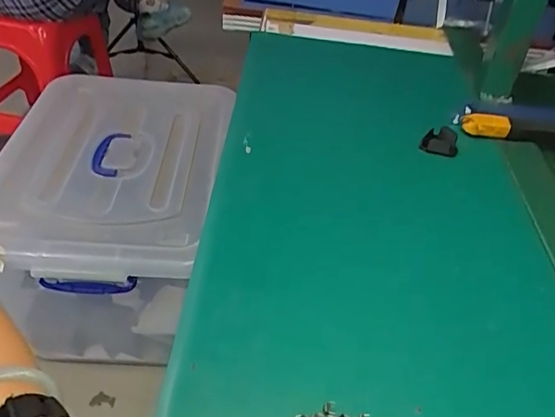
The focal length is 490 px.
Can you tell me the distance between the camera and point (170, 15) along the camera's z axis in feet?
6.14

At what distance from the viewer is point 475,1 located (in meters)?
0.80

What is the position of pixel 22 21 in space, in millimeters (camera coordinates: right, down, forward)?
(-709, -520, 1376)

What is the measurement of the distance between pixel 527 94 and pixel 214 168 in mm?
823

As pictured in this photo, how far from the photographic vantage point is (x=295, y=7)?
825 millimetres

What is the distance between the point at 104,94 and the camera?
1.30 metres

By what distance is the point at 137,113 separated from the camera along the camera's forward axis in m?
1.26

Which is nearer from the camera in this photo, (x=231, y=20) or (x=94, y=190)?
(x=231, y=20)

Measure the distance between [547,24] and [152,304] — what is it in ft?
2.92

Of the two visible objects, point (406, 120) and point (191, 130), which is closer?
point (406, 120)

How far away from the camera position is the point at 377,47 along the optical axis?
74.3 cm

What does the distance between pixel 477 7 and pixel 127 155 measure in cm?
72.8

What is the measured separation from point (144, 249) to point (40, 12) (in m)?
0.89

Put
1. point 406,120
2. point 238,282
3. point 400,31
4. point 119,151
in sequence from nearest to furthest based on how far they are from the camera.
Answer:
point 238,282
point 400,31
point 406,120
point 119,151

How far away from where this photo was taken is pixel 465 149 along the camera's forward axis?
55.4cm

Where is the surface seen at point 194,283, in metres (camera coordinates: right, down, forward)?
(-0.128, 0.116, 0.763)

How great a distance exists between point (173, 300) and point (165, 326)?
56 millimetres

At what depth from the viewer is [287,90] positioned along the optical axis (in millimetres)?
919

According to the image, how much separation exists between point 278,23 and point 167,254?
1.397 feet

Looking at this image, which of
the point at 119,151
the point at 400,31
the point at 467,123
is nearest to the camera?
the point at 467,123

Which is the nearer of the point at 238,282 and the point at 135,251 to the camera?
the point at 238,282

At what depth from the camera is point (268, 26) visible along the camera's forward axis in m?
0.77

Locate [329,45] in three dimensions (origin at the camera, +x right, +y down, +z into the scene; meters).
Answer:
(0.076, -0.237, 0.720)
